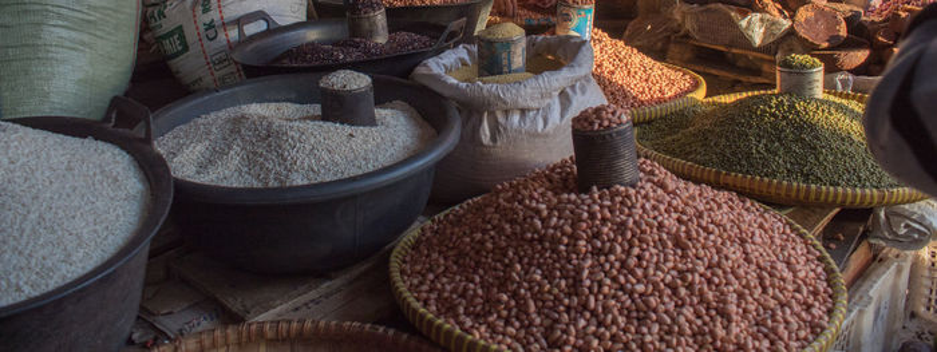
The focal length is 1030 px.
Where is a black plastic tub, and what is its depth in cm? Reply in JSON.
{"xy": [316, 205], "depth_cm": 140.1}
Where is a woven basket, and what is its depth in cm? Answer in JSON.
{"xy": [774, 185], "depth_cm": 173.5}
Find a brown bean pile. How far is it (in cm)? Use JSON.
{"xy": [354, 50], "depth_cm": 184.8}
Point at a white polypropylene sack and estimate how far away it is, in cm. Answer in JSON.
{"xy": [510, 115], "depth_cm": 176.1}
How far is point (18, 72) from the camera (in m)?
1.721
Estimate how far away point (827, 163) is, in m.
1.782
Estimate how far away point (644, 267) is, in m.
1.406
